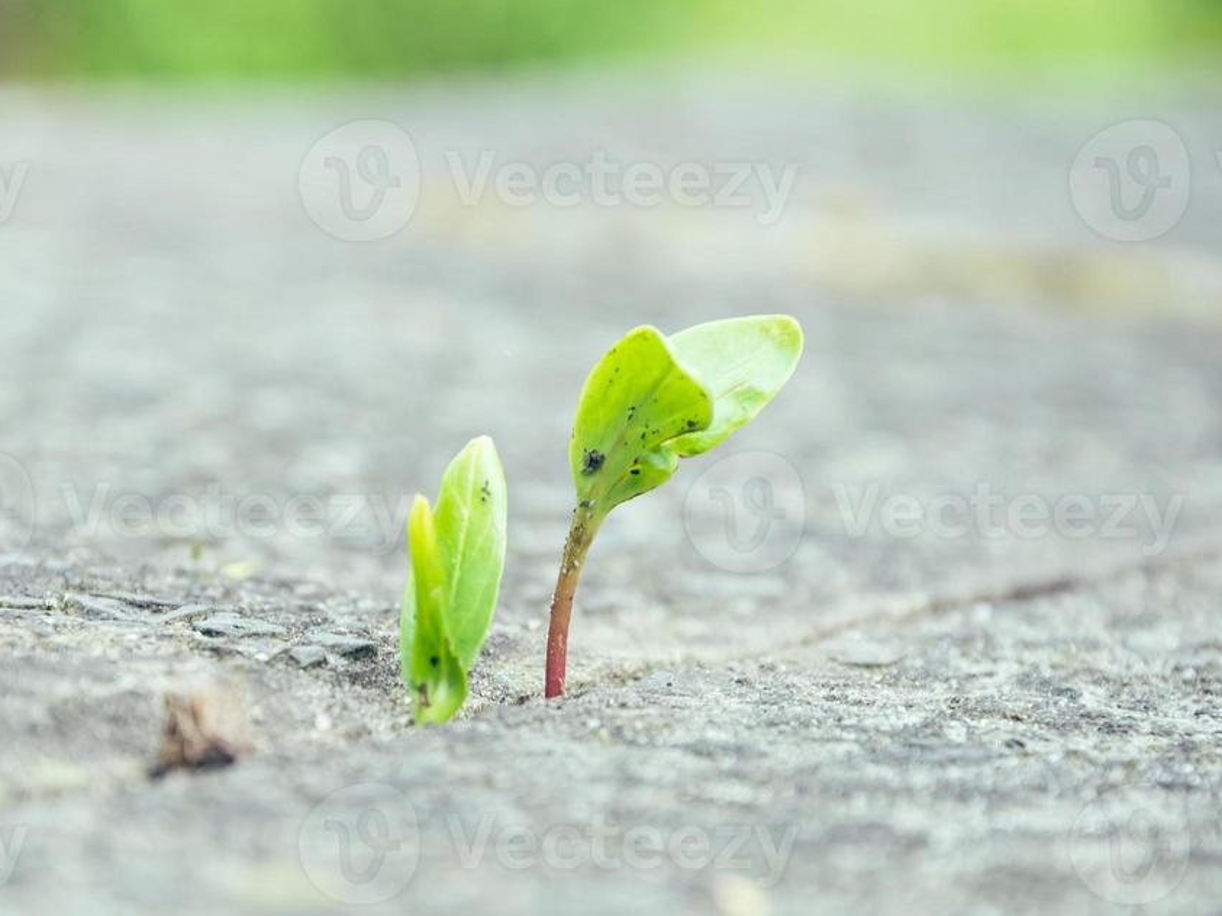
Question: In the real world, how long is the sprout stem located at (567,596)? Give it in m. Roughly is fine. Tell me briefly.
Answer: Approximately 0.02 m.

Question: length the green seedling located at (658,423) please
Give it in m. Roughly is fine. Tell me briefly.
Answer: 0.04 m.

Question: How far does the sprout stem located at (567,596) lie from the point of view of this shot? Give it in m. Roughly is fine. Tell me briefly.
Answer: Roughly 0.23 m.

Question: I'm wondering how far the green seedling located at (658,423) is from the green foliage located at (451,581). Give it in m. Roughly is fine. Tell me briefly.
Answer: Close to 0.02 m.

